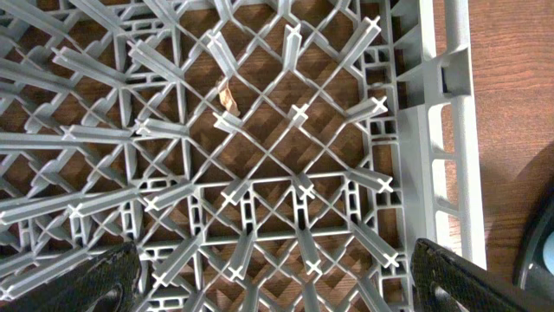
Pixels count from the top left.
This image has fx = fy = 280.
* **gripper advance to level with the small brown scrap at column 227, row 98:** 20.3 centimetres
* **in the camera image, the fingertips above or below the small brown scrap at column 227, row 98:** below
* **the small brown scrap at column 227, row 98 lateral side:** left
